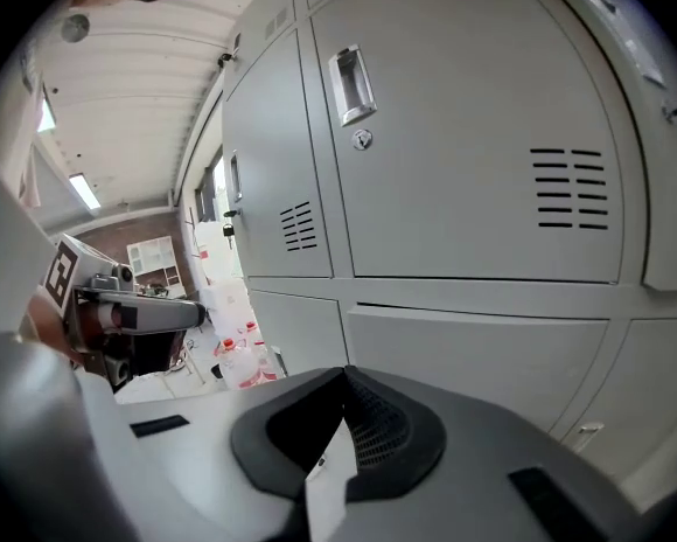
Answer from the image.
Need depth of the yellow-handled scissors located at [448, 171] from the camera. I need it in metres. I can't see the yellow-handled scissors here.
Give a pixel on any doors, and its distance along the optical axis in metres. [462, 132], 0.101 m
